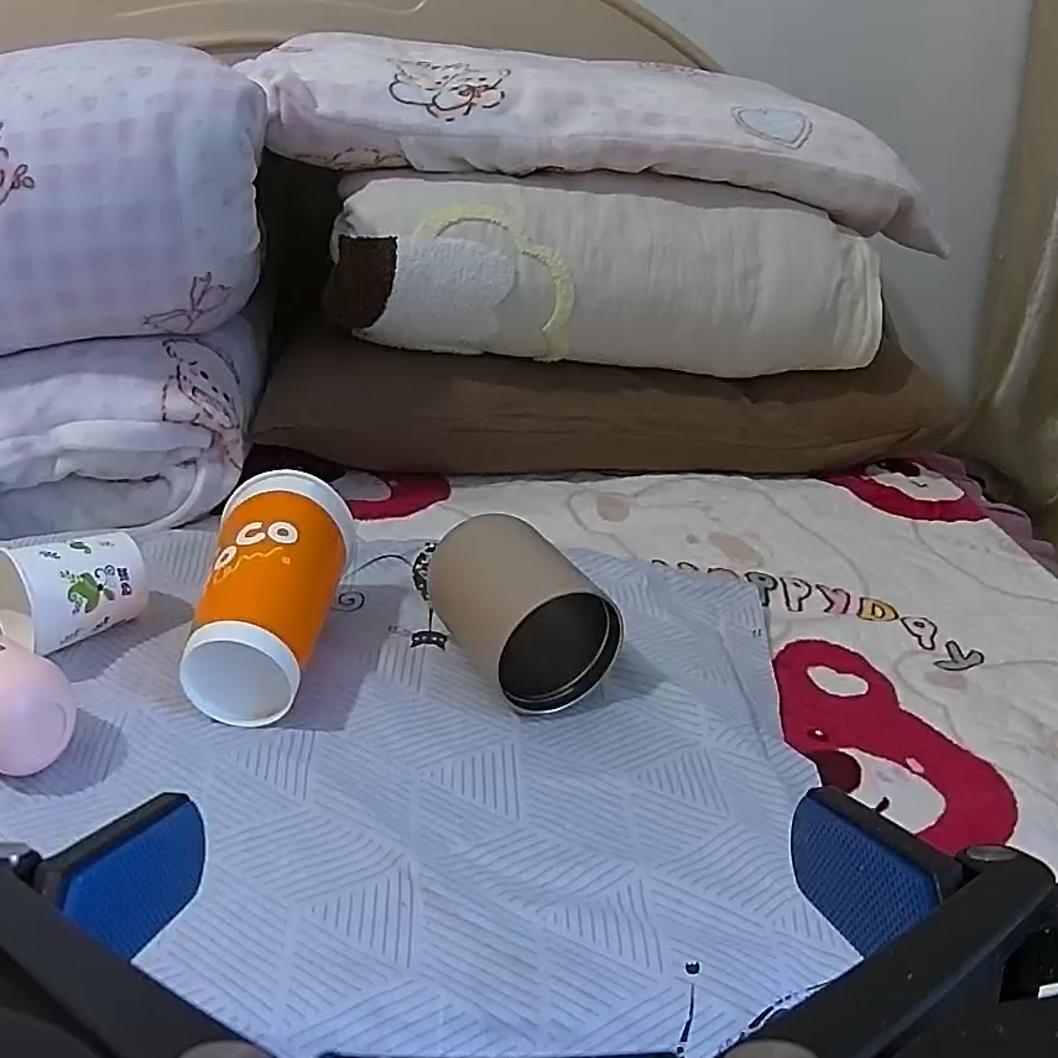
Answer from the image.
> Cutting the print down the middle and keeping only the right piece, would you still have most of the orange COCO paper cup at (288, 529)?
no
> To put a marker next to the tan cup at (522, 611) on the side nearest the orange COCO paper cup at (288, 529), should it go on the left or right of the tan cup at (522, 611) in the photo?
left
